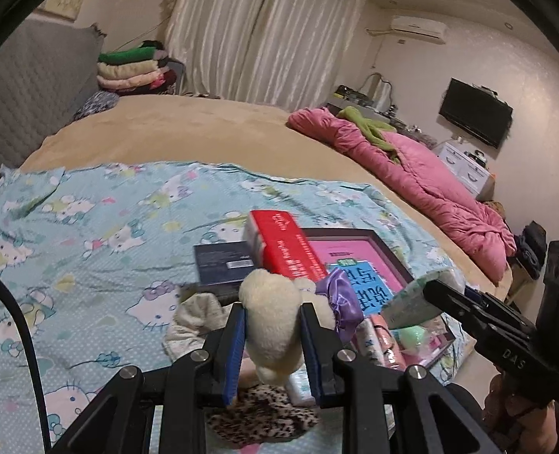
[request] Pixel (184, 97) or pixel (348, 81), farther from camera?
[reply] pixel (348, 81)
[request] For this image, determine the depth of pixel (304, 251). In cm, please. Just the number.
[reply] 29.7
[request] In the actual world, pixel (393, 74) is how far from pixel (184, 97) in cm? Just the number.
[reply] 266.2
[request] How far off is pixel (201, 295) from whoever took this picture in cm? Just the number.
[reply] 24.3
